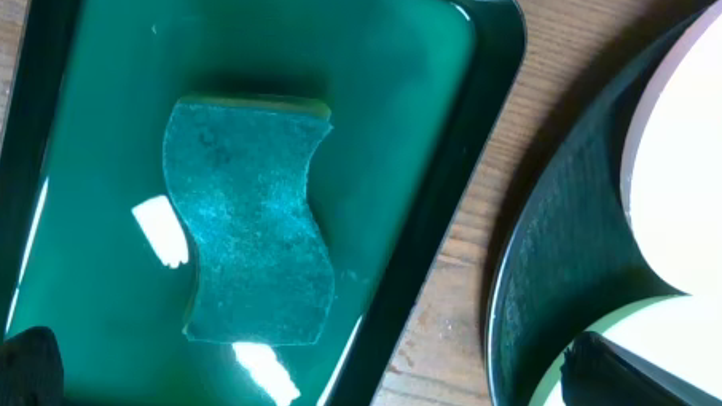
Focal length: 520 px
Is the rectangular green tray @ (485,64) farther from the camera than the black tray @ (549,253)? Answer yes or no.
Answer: no
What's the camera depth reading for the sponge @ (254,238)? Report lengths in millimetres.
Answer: From the look of it, the sponge @ (254,238) is 232 millimetres from the camera.
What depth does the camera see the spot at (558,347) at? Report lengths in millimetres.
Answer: The image puts the spot at (558,347) at a depth of 313 millimetres.
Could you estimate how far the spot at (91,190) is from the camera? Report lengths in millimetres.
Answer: The spot at (91,190) appears at a camera distance of 232 millimetres.
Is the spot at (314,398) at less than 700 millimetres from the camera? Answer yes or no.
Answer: yes
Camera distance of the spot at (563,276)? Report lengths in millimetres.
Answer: Along the camera's viewing axis, the spot at (563,276) is 301 millimetres out.
